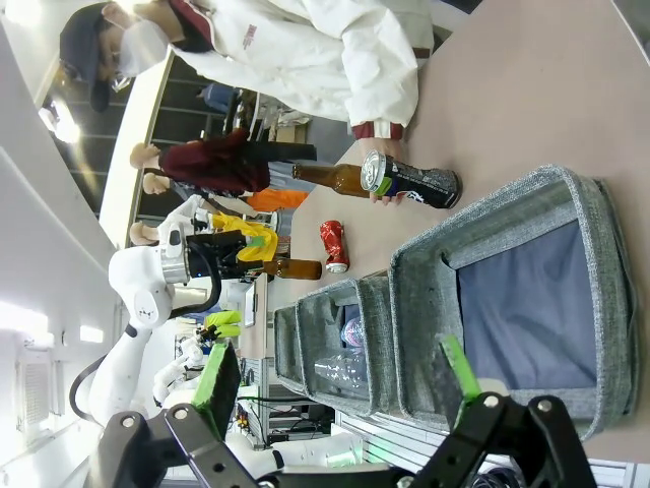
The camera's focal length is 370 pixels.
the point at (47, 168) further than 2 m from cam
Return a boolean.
true
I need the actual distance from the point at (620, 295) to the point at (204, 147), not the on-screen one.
2.1 m
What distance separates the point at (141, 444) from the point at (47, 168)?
3.4 m
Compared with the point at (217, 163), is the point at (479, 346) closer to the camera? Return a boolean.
true
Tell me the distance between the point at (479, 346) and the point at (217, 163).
1.9 m
